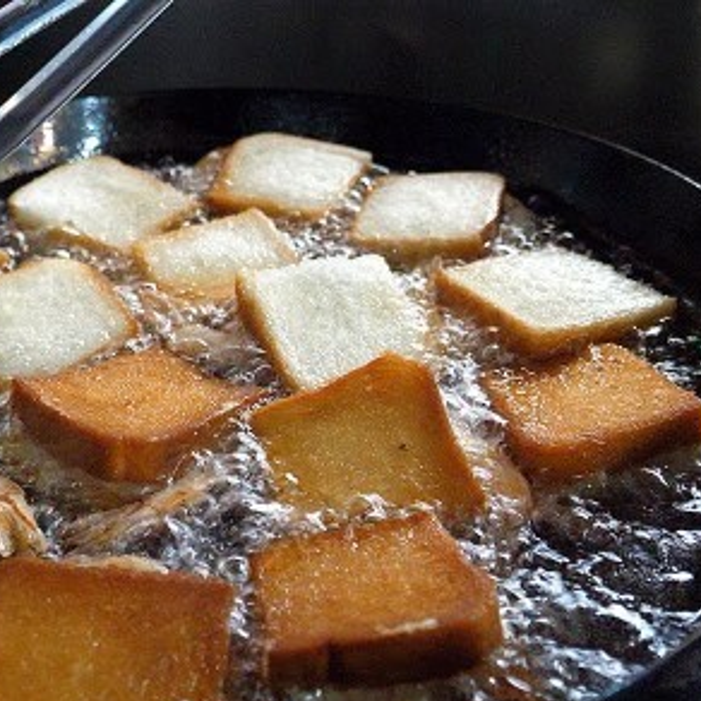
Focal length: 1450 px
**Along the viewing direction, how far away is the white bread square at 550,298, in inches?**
21 inches.

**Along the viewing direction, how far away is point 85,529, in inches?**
18 inches.

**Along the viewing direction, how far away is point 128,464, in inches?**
19 inches.

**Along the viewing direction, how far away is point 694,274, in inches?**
22 inches.

